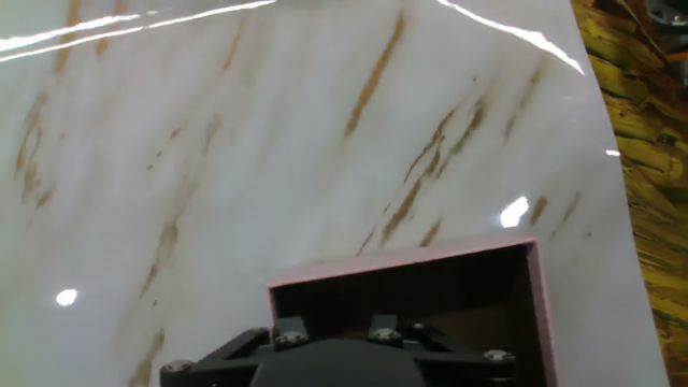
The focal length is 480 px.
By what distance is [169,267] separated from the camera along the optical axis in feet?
1.044

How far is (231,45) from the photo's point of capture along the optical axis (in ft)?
1.059

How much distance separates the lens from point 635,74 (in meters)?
0.319

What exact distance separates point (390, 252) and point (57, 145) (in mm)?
228

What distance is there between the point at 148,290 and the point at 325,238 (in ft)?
0.392

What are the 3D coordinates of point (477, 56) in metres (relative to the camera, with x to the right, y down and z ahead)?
(0.087, -0.089, 0.327)

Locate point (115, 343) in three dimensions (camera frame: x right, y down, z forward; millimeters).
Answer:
(-150, 100, 316)

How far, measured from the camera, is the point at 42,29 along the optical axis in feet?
1.046

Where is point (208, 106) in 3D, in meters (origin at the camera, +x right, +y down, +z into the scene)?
(-0.092, -0.054, 0.321)

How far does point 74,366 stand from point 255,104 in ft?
0.674

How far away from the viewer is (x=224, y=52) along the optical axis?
12.69 inches

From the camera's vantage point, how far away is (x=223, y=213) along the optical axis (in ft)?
1.050

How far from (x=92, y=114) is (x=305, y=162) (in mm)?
142

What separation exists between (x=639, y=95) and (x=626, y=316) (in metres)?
0.147

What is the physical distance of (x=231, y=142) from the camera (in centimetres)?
32.1

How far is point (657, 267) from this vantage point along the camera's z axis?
1.064 ft

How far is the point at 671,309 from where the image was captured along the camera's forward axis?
32.5cm
